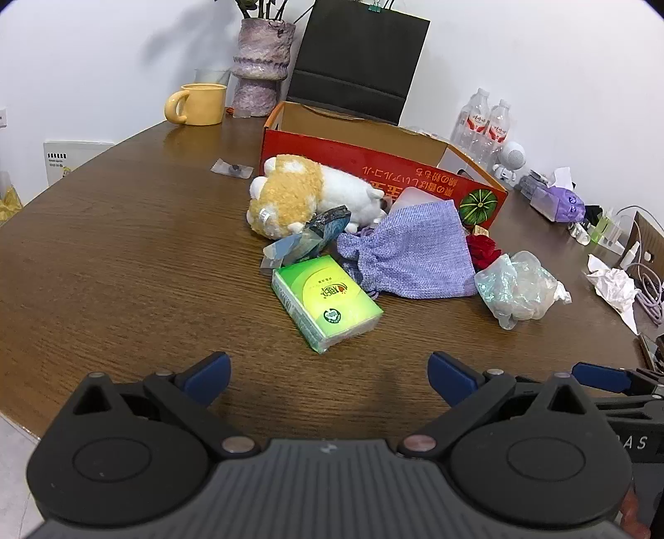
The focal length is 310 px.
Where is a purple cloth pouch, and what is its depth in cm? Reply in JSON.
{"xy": [411, 253], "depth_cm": 26.9}
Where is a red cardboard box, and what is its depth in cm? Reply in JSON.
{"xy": [374, 166], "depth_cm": 34.0}
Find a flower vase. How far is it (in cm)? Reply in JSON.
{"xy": [259, 66], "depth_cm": 54.8}
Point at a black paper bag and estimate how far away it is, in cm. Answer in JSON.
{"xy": [357, 62], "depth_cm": 54.6}
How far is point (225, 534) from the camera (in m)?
0.034
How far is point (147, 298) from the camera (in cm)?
18.8
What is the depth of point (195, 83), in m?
0.514
